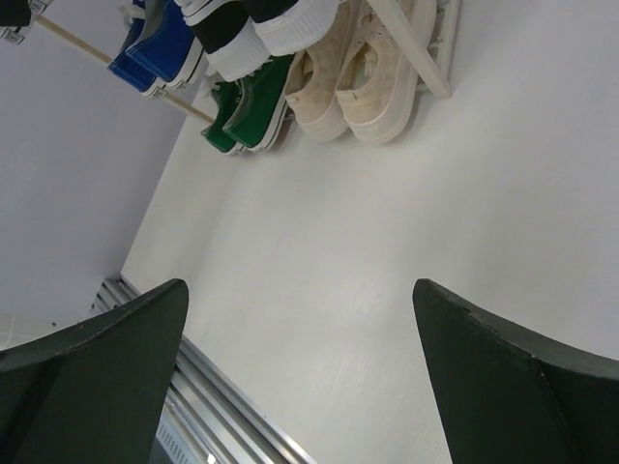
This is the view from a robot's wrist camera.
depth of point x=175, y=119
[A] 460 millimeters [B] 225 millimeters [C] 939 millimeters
C
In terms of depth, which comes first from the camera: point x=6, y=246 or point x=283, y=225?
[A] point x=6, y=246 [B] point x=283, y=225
B
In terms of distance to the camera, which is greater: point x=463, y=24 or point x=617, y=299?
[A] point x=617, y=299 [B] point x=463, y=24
B
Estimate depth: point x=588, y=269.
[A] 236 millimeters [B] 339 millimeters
B
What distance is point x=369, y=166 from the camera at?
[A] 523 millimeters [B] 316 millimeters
A
